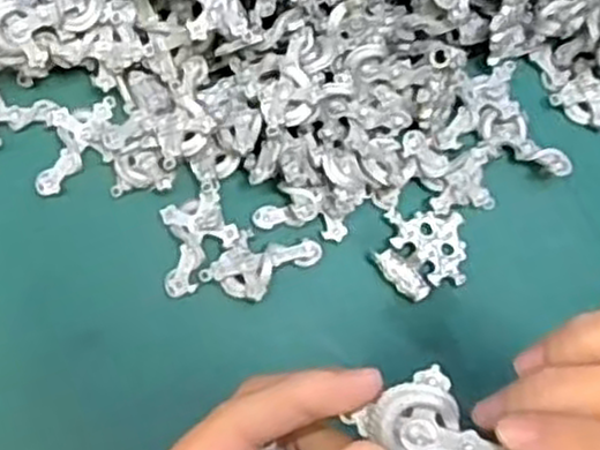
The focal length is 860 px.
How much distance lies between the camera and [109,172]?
1.227 ft

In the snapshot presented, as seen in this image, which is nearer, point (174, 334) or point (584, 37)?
point (174, 334)

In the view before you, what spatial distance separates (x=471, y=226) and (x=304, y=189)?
76mm

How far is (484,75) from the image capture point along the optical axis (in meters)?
0.408

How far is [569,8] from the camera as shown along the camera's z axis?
0.404 m

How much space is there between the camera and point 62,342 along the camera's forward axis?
14.13 inches

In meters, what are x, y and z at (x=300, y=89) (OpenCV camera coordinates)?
(0.000, -0.057, 0.363)

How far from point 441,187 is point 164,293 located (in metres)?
0.130

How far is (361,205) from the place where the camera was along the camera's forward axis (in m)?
0.387

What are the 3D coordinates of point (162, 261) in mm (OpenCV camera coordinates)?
(-59, 16, 368)

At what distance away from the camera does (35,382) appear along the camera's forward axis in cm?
35.4

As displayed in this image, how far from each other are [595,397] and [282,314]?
6.58 inches

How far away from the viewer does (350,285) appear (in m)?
0.377

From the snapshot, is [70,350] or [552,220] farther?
[552,220]

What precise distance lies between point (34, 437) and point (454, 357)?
18.0 centimetres

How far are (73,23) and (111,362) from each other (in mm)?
144

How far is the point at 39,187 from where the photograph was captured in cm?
36.9

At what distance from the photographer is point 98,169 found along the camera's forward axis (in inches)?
14.73

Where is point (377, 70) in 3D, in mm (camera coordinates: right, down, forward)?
(33, -67, 381)

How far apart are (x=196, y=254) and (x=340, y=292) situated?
64 millimetres
